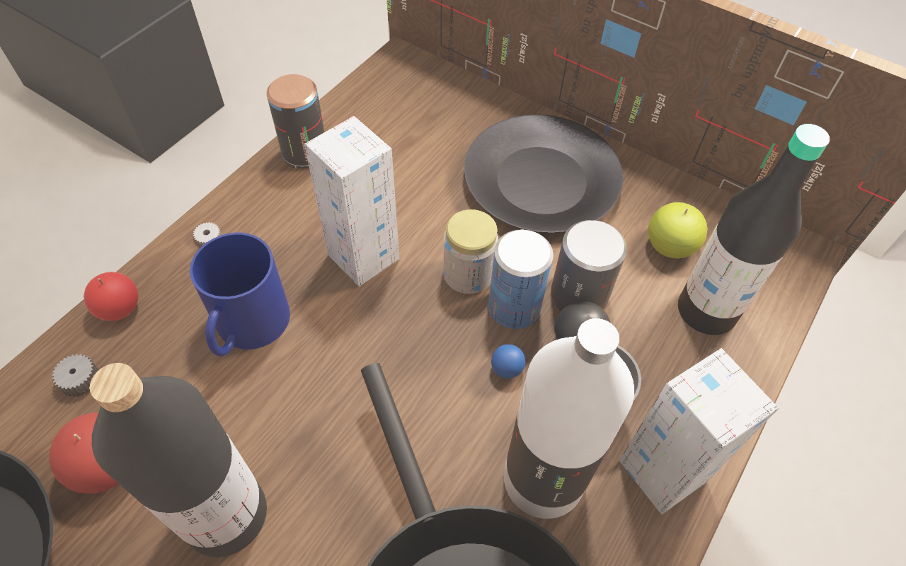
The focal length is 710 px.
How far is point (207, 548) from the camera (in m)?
0.690
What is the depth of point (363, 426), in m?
0.800
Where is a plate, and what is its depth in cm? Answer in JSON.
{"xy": [543, 172], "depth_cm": 101.8}
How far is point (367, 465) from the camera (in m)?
0.775
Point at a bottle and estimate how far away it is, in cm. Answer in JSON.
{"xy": [750, 239], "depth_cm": 72.8}
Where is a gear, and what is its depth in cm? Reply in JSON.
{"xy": [204, 230], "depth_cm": 94.2}
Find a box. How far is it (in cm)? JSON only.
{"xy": [355, 198], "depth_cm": 77.7}
